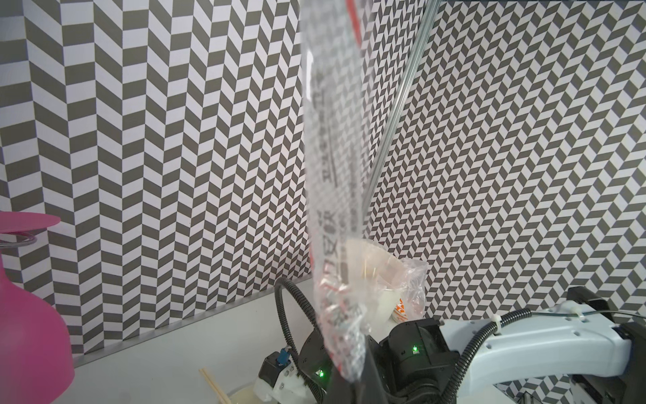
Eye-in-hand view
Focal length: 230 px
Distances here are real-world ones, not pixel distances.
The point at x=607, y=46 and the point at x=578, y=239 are 16.4 inches apart.
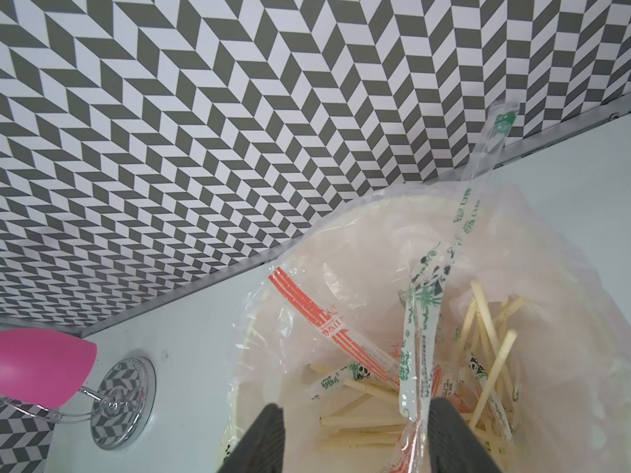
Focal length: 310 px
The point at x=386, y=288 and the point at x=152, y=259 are 18.2 inches apart.
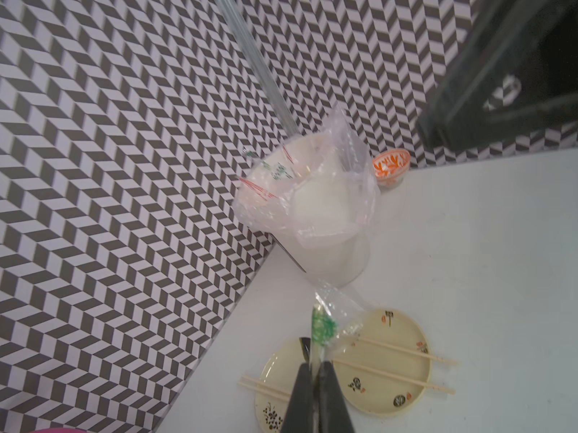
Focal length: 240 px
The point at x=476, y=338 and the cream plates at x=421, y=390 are 4.1 inches apart.
